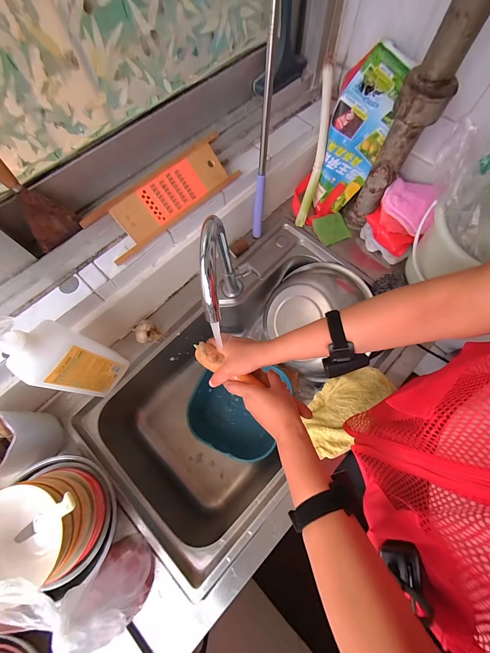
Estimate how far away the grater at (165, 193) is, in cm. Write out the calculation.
Edges: (86, 228), (212, 133)
True span ≈ 30.9 cm
Apparent span = √((212 - 86)² + (228 - 133)²) = 158 px
Focal length ≈ 270 px
Distance from the camera = focal length · true span / apparent span = 270 · 30.9 / 158 = 52.8 cm
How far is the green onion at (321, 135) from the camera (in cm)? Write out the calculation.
Edges: (332, 63), (303, 226)
True span ≈ 41.6 cm
Apparent span = √((332 - 303)² + (226 - 63)²) = 166 px
Distance from the camera = focal length · true span / apparent span = 270 · 41.6 / 166 = 67.7 cm
